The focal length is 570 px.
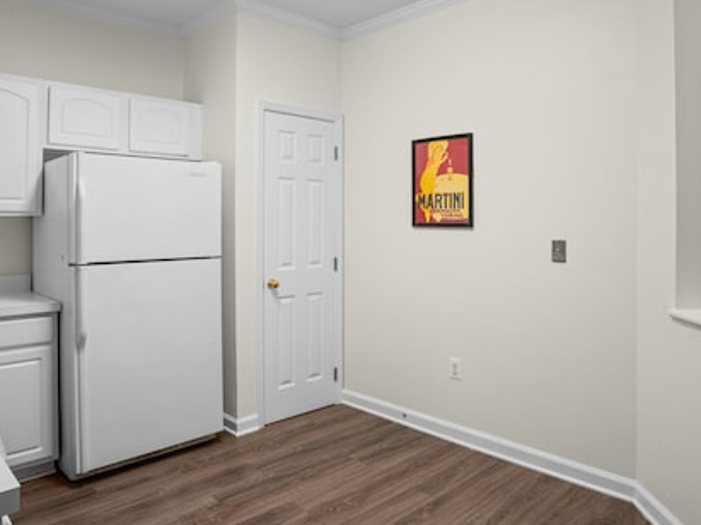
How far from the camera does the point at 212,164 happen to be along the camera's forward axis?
10.8 feet

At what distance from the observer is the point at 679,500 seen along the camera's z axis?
2.29 m

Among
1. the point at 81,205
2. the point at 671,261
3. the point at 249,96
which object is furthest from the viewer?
the point at 249,96

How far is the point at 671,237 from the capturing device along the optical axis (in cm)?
233

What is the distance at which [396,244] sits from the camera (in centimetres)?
368

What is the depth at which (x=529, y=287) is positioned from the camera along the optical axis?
300cm

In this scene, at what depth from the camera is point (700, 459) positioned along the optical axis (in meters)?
2.17

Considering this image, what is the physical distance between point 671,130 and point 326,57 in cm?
232

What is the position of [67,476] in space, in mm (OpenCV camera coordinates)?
(-1435, 1083, 2957)

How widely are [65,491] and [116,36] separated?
8.82 feet

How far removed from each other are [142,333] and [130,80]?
172 cm

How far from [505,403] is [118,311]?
212 cm

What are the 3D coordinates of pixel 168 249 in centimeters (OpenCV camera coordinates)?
(-100, -7, 314)

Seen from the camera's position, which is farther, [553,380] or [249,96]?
[249,96]

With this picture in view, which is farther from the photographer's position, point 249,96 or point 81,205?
point 249,96

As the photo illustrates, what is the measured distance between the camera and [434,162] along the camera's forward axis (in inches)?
134

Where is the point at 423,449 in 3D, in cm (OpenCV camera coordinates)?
(42, 106, 328)

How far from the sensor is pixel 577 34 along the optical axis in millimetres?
2740

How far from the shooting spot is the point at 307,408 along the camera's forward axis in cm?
388

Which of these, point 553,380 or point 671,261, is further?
point 553,380

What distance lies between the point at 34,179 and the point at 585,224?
2875 mm

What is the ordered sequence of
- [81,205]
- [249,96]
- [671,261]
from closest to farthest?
[671,261] → [81,205] → [249,96]

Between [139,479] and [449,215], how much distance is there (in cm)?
218
